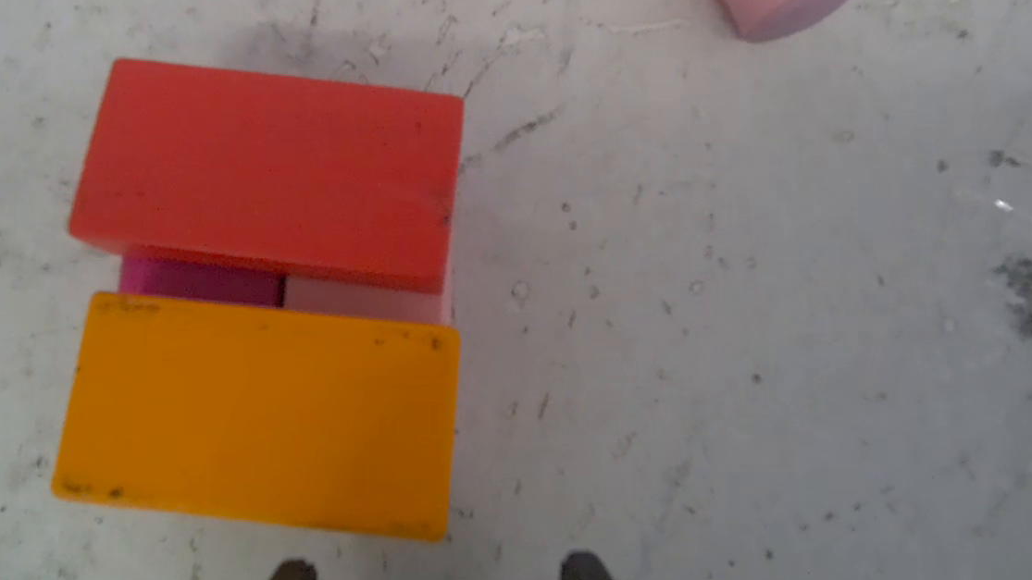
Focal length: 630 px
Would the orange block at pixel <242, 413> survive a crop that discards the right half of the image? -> yes
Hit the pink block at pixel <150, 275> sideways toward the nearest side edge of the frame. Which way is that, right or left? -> left
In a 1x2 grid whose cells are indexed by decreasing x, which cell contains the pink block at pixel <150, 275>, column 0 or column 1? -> column 1
